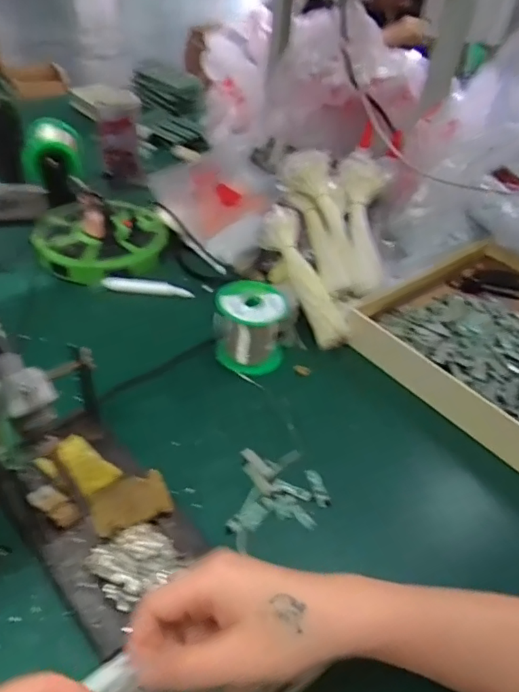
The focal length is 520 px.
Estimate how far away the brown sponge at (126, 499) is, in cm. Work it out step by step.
Edge pixels: (90, 517), (167, 486)
True size ≈ 6.5 cm
Size in the image = sqrt((167 - 90)^2 + (517 - 486)^2) = 83 px
Depth = focal length * true size / size in the image = 520 * 6.5 / 83 = 40.7 cm
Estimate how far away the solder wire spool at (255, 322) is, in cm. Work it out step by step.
Edge pixels: (250, 280), (250, 376)
True size ≈ 10.2 cm
Size in the image = 376 - 280 = 96 px
Depth = focal length * true size / size in the image = 520 * 10.2 / 96 = 55.2 cm
